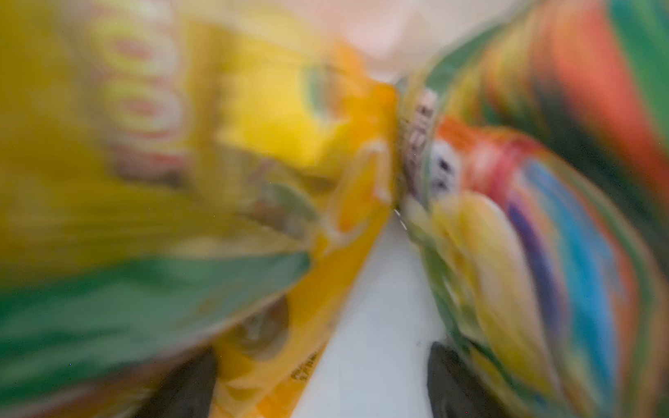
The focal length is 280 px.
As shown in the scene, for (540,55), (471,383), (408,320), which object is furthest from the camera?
(408,320)

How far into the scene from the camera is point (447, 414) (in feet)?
0.278

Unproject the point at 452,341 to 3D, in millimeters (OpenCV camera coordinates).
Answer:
(41, 43, 99)

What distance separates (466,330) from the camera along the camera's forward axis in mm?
83

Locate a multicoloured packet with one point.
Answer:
[517,225]

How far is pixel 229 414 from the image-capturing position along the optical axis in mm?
93

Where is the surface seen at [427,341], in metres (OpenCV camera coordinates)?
(0.037, 0.050, 0.114)

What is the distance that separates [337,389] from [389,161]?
0.090m

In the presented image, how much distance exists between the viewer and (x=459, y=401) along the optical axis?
3.02 inches

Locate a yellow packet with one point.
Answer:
(282,119)

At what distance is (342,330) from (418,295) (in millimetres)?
33

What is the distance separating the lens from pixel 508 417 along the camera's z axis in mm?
67

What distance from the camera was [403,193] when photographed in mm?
94

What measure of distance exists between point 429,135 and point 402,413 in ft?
0.341

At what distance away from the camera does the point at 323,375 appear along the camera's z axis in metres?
0.115

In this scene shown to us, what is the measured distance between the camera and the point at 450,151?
0.071 m

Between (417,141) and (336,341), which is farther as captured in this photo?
(336,341)

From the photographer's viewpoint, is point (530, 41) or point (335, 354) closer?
point (530, 41)

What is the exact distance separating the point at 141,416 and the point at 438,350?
0.082 meters
